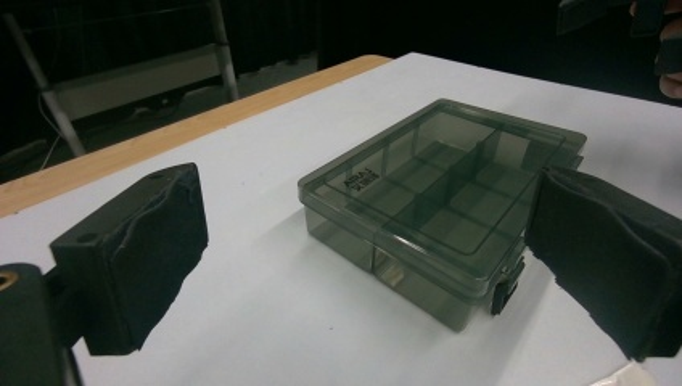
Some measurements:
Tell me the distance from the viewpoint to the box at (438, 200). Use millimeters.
~269 mm
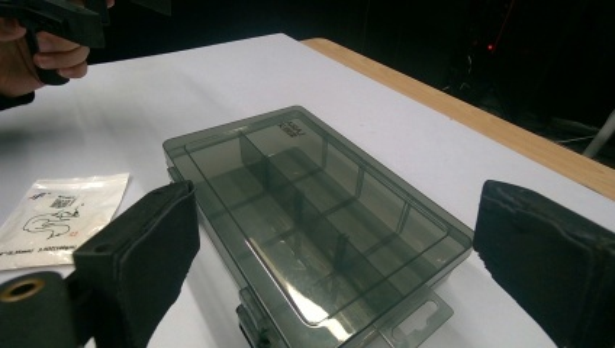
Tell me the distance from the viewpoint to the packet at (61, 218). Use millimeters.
~244 mm
